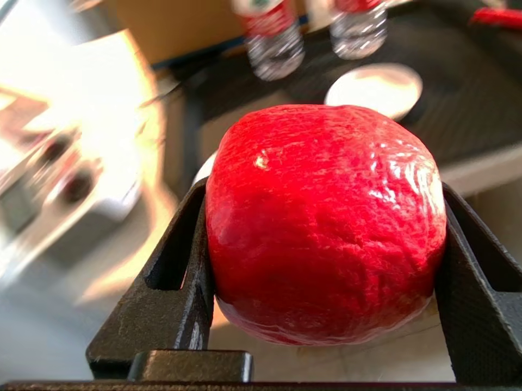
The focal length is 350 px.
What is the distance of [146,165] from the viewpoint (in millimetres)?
458

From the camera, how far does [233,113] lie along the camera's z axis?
1.570 feet

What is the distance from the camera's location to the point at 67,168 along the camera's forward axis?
0.40 metres

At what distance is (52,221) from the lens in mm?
358

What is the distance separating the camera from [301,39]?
1.721ft

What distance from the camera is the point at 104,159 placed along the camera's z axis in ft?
1.34

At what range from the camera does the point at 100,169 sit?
1.293ft

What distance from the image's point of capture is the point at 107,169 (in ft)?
1.29
